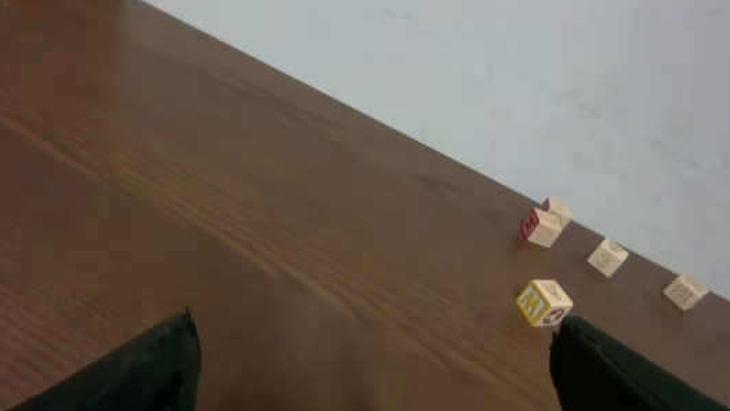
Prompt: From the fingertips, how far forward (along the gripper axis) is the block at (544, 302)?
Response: 23.4 centimeters

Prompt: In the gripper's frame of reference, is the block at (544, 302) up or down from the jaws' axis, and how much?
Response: down by 19.7 centimeters

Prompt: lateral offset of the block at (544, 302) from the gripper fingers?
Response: right by 14.6 centimeters

